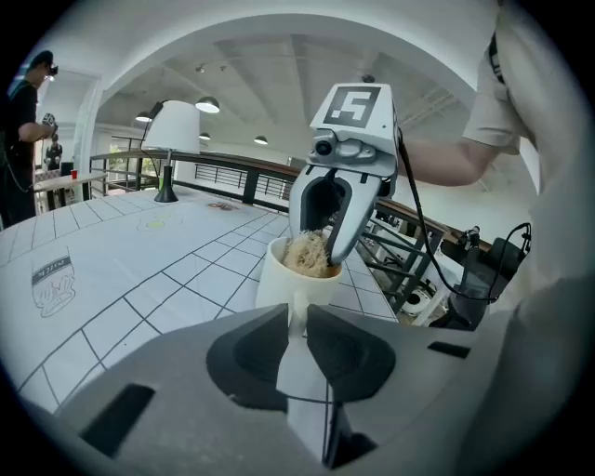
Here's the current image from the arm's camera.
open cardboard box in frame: false
pixel (254,165) or the scrubber @ (306,255) nearer camera: scrubber @ (306,255)
farthest of pixel (314,251) and pixel (199,263): pixel (199,263)
